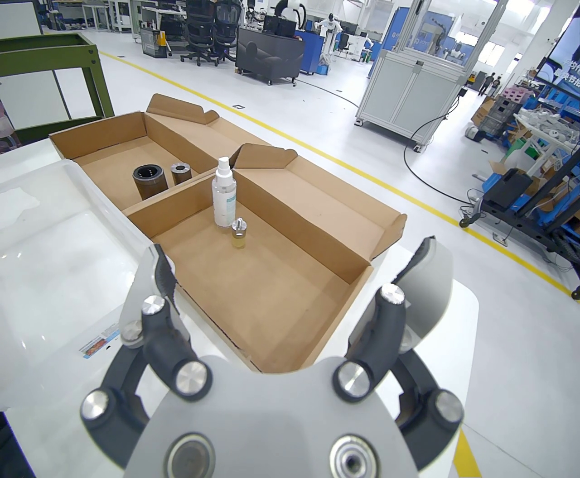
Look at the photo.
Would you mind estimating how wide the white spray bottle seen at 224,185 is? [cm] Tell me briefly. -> Around 3.8 cm, I'd say.
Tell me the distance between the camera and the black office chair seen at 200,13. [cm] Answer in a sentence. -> Its depth is about 303.2 cm.
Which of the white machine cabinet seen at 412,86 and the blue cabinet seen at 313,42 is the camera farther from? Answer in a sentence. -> It would be the blue cabinet.
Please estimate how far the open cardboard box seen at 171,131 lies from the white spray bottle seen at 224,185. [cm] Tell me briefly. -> Best guess: 28.1 cm.
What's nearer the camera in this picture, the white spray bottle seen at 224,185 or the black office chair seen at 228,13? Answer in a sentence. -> The white spray bottle sits closer.
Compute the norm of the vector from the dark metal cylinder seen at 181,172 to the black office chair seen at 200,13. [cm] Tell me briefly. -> roughly 419.6 cm
